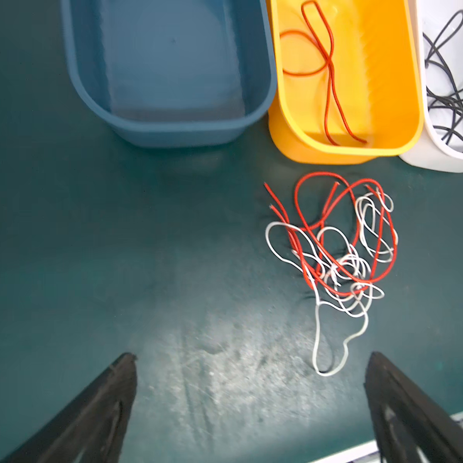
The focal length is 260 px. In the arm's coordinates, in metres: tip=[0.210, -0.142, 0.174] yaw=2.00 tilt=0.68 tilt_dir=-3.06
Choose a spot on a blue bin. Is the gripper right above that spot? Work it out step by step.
Blue bin: pixel (173, 63)
Going straight down, the gripper lands at: (206, 308)
Error right in the image ≈ -0.042 m
Error up in the image ≈ 0.233 m
Image right, in the arm's axes = (cos(yaw), sin(yaw)) = (cos(2.00), sin(2.00)) = (-0.416, 0.909)
Image up, in the arm's axes = (-sin(yaw), cos(yaw)) = (-0.909, -0.416)
Move = error right × image right + error up × image up = -0.042 × (-0.416, 0.909) + 0.233 × (-0.909, -0.416) = (-0.194, -0.135) m
New position = tip + move = (0.210, -0.142) + (-0.194, -0.135) = (0.016, -0.277) m
Distance to move = √((-0.194)² + (-0.135)²) = 0.236 m
Lined up (within 0.02 m)? 0.236 ≥ 0.02, so no
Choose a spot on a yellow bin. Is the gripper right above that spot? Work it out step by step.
Yellow bin: pixel (378, 84)
Going straight down, the gripper lands at: (206, 308)
Error right in the image ≈ 0.202 m
Error up in the image ≈ 0.245 m
Image right, in the arm's axes = (cos(yaw), sin(yaw)) = (cos(2.00), sin(2.00)) = (-0.416, 0.909)
Image up, in the arm's axes = (-sin(yaw), cos(yaw)) = (-0.909, -0.416)
Move = error right × image right + error up × image up = 0.202 × (-0.416, 0.909) + 0.245 × (-0.909, -0.416) = (-0.307, 0.082) m
New position = tip + move = (0.210, -0.142) + (-0.307, 0.082) = (-0.097, -0.060) m
Distance to move = √((-0.307)² + 0.082²) = 0.318 m
Lined up (within 0.02 m)? 0.318 ≥ 0.02, so no
